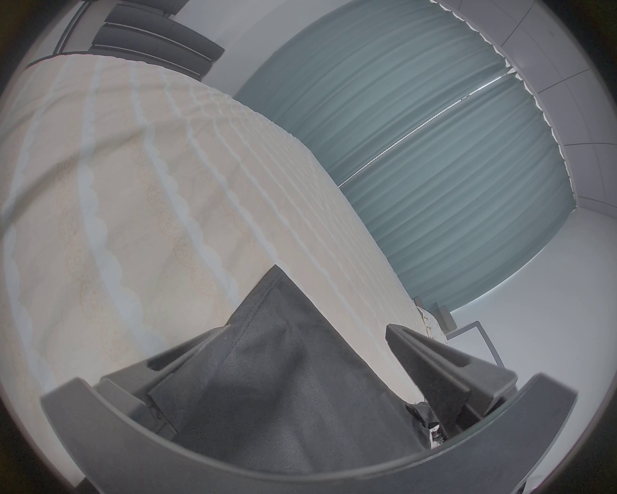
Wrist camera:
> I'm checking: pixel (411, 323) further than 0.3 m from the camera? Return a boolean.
true
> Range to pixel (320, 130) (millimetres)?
approximately 1309 mm
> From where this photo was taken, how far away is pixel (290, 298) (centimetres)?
approximately 17.4 cm
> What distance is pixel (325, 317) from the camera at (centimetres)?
approximately 21.3 cm
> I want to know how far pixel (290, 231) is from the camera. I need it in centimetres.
approximately 26.4 cm
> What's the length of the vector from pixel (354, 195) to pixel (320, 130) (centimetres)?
approximately 66.7 cm
